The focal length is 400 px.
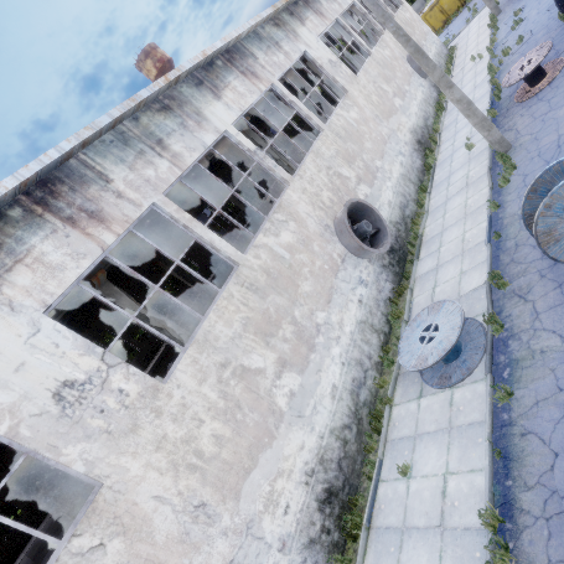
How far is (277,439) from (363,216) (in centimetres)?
877

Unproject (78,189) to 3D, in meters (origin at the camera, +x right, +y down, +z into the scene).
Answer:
(-4.47, -2.07, 9.37)

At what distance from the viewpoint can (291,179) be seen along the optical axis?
1352 cm

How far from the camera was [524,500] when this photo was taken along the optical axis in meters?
6.14

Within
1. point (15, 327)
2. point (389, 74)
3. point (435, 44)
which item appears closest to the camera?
point (15, 327)

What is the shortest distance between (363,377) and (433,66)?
10.4 meters

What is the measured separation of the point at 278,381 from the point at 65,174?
22.2 ft

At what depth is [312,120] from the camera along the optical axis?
15906 millimetres

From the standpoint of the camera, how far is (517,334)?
328 inches

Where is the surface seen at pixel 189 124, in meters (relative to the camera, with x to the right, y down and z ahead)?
(-2.67, -4.63, 12.07)

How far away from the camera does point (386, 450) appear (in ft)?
31.6

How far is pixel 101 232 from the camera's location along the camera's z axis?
9.18m

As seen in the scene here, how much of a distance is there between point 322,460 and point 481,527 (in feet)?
12.7

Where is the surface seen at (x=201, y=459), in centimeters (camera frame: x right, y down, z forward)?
(-158, 358, 815)

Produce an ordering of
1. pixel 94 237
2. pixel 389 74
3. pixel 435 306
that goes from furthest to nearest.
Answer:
pixel 389 74, pixel 435 306, pixel 94 237

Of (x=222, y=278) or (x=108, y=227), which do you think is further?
(x=222, y=278)

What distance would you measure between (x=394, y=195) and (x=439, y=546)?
13218 millimetres

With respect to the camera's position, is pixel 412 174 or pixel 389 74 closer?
pixel 412 174

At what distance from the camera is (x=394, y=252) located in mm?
14940

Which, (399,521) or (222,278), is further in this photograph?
(222,278)

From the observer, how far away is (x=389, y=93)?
21150mm

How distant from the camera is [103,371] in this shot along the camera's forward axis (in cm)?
796

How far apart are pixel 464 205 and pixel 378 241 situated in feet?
11.1
